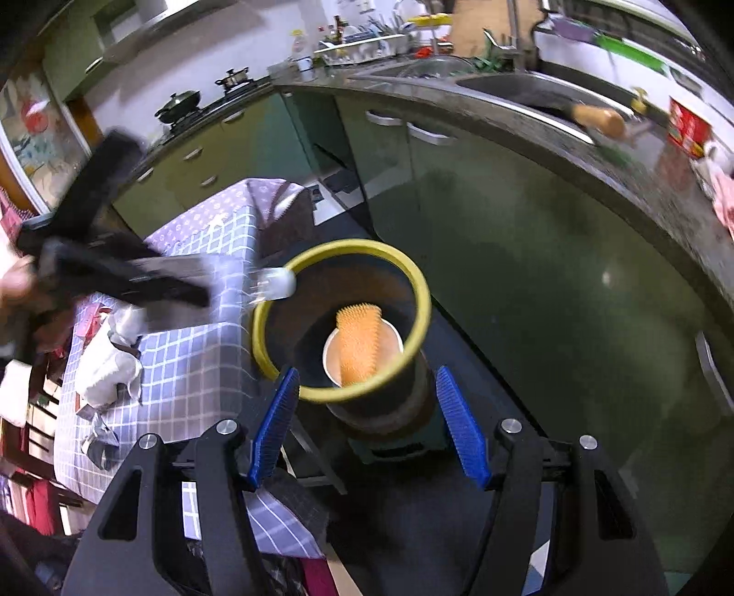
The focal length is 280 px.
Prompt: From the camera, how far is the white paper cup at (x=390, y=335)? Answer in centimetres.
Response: 46.1 cm

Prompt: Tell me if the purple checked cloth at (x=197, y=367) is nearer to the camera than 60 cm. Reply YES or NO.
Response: YES

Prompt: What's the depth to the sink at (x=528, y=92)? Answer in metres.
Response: 0.361 m

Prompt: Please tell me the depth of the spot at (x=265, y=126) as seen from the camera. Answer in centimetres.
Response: 139.2 cm

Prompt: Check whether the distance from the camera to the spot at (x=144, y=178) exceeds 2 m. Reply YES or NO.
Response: NO

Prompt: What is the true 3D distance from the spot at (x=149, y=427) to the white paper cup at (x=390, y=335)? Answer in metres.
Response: 0.389 m

